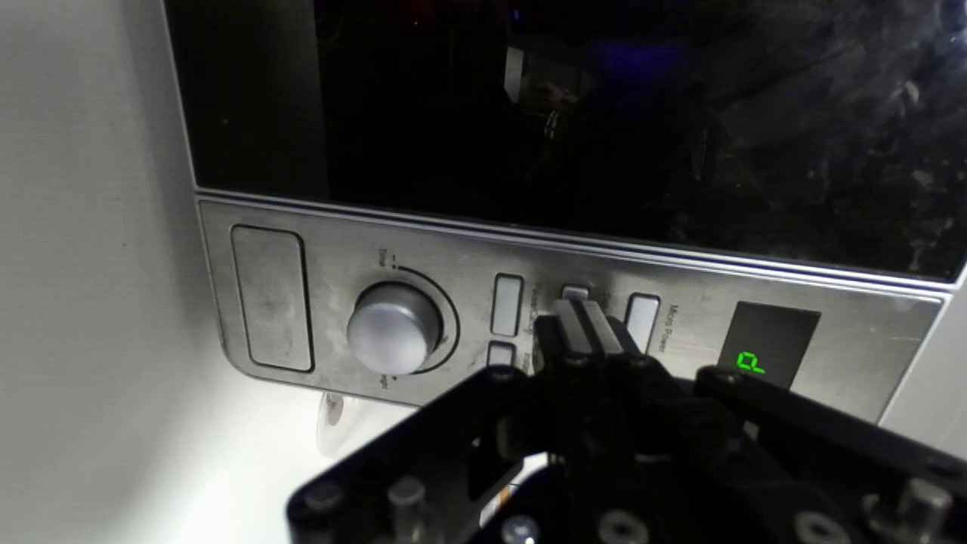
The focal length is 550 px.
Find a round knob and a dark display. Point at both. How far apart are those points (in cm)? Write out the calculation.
Round knob: pixel (394, 322), depth ≈ 19.0 cm
Dark display: pixel (770, 329), depth ≈ 17.1 cm
Gap in the image plane ≈ 11.9 cm
Depth gap = 19.0 - 17.1 = 1.9 cm
Distance = √(gap in the image plane² + depth gap²) = √(11.9² + 1.9²) = 12.1 cm
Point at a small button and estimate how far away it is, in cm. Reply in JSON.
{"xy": [502, 350], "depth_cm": 19.6}
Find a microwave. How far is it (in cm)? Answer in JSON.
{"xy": [676, 161], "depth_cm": 15.7}
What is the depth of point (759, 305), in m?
0.169
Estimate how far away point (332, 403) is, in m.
0.395
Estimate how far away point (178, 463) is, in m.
0.242
